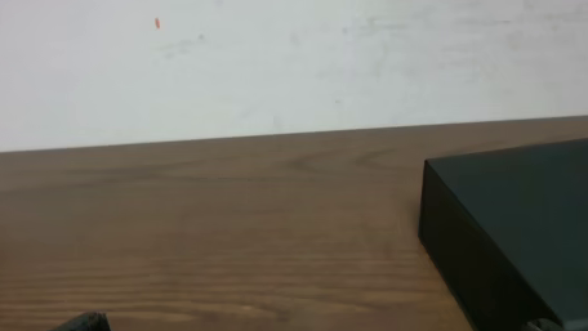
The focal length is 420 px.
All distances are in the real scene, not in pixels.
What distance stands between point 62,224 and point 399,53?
45.9cm

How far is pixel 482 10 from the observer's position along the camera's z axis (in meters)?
0.536

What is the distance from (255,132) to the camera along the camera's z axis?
629 millimetres

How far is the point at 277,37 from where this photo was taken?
0.566 metres

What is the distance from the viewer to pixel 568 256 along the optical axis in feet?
0.741

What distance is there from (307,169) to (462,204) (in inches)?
10.35

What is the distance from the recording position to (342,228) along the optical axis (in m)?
0.408

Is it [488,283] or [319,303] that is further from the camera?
[319,303]

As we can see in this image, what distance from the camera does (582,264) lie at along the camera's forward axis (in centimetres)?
21.9

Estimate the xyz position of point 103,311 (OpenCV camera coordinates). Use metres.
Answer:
(-0.154, 0.119, 0.341)

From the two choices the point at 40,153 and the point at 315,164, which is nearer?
the point at 315,164

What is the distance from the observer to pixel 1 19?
574 millimetres

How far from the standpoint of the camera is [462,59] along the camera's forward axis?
0.565 meters

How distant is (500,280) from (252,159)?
38.0 cm

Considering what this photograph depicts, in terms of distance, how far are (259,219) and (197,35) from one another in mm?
280

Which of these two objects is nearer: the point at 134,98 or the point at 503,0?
the point at 503,0

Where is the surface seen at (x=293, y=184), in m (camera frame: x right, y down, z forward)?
(0.000, 0.023, 0.495)
